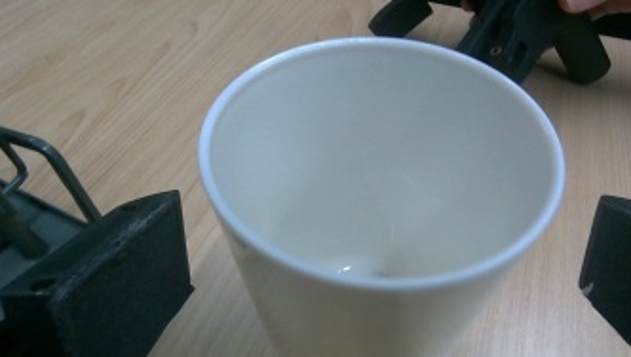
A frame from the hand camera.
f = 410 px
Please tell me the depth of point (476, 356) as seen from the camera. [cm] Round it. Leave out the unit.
15
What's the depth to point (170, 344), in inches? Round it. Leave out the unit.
6
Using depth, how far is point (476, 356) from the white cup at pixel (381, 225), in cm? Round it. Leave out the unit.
6
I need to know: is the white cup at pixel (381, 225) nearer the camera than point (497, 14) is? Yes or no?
yes
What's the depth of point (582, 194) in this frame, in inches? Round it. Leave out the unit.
8
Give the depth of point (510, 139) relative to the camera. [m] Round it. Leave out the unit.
0.10
